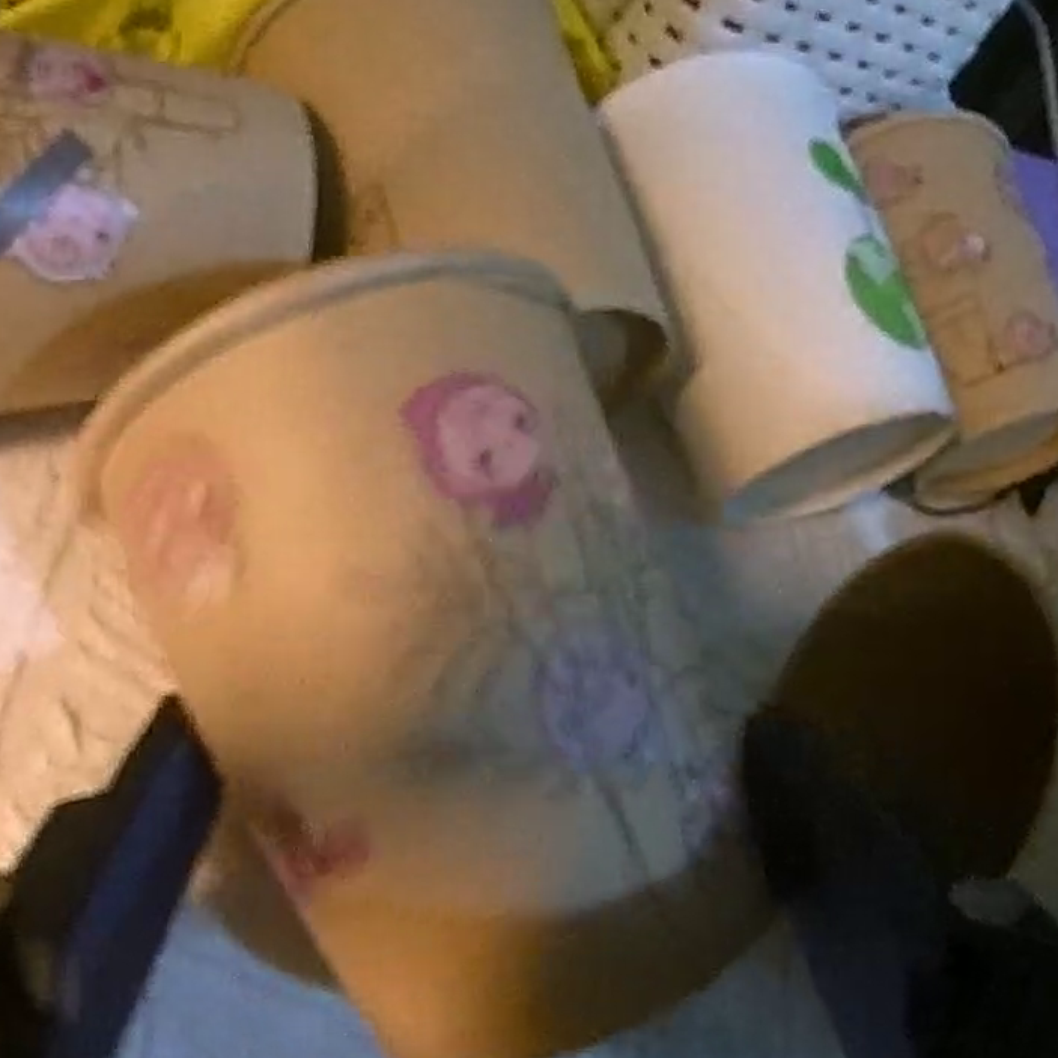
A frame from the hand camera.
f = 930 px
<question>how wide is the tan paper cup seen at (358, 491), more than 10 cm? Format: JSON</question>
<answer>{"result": false}</answer>
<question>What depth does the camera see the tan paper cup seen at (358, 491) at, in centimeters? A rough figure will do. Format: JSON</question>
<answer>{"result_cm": 9}</answer>
